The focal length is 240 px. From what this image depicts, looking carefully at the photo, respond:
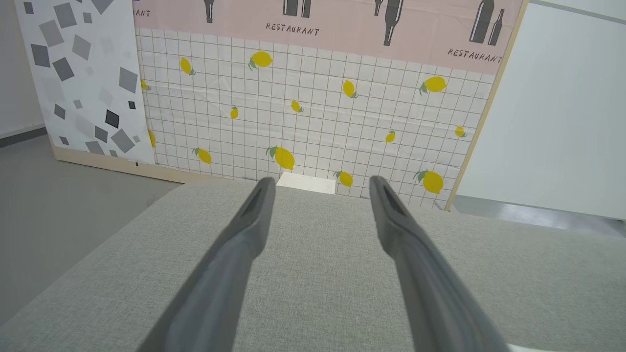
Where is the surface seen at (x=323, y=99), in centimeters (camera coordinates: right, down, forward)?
(4.6, -23.3, 83.1)

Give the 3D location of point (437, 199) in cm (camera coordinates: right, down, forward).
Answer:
(49.2, 12.7, 92.0)

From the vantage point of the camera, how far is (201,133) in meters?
0.941

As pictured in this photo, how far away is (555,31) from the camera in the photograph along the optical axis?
0.796m

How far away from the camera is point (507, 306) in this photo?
247mm

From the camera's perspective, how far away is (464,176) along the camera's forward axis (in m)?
1.047

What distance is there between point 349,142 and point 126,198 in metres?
0.880

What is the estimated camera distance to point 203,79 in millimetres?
854

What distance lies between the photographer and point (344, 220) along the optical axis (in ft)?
1.197

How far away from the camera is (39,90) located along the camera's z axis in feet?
3.093

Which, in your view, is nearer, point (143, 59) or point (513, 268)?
point (513, 268)

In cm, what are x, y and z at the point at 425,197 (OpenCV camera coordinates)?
(44.6, 11.9, 92.4)

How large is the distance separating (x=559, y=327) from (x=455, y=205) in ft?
3.157

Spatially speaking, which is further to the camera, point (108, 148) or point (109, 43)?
point (108, 148)

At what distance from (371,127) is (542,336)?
2.299 ft

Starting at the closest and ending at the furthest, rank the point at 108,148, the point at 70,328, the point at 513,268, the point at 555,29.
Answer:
1. the point at 70,328
2. the point at 513,268
3. the point at 555,29
4. the point at 108,148

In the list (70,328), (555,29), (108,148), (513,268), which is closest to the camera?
(70,328)

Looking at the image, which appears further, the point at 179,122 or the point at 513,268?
the point at 179,122

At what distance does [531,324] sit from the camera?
0.749ft

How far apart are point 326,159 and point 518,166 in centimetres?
83.0

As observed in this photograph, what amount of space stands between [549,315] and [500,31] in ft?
2.550

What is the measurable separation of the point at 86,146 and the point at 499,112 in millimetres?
1740

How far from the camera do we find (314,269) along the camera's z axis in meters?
0.271
